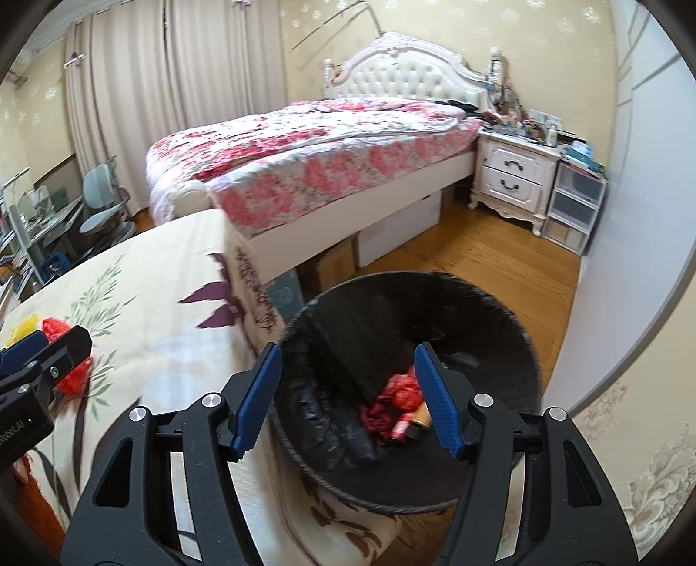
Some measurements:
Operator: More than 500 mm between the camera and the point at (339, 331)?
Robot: No
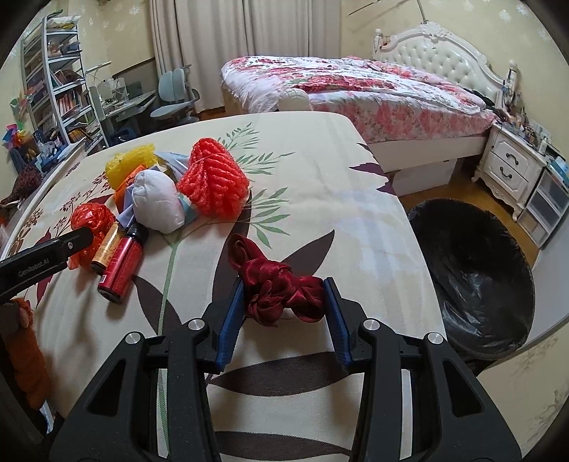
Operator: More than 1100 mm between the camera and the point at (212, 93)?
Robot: Yes
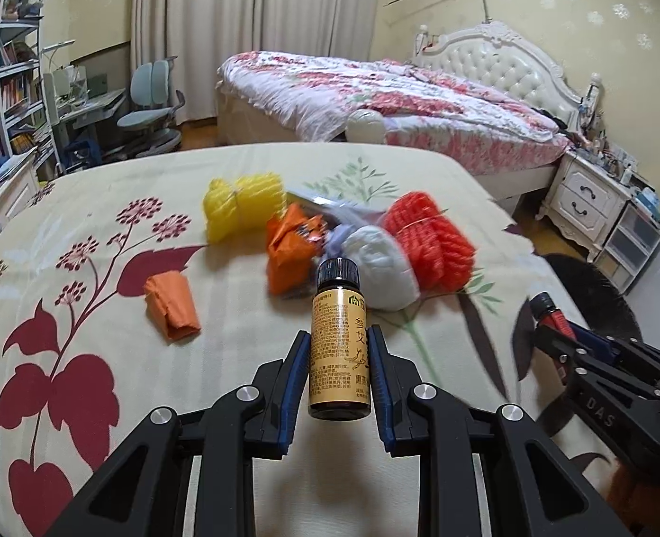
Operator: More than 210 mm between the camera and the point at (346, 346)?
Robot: No
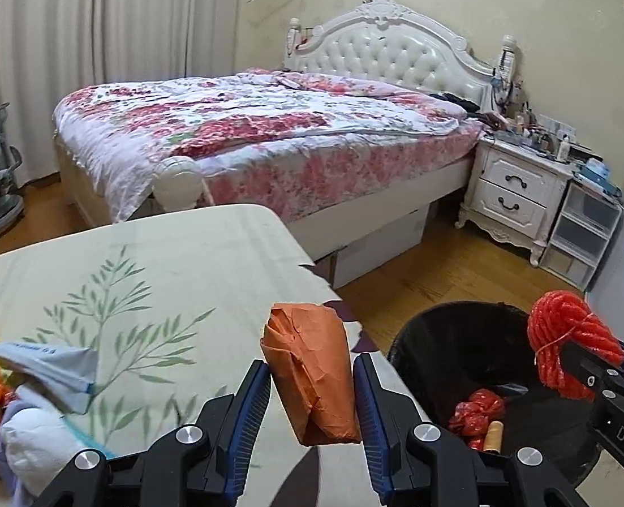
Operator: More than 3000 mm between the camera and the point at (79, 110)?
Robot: No
